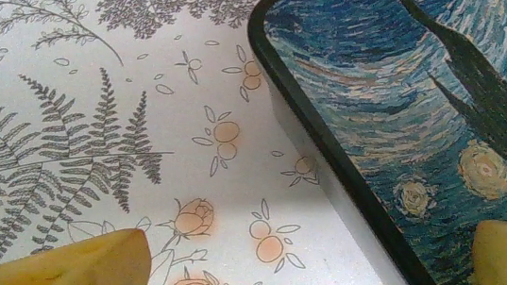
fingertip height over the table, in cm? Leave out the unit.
8.5
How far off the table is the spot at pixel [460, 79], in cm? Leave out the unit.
8.3
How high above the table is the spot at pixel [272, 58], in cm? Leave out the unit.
8.4
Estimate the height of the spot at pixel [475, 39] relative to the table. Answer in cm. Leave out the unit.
8.3
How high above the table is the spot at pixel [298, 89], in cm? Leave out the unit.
8.4
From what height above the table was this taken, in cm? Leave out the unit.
18.5
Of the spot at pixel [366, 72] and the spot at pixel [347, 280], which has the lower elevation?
spot at pixel [347, 280]
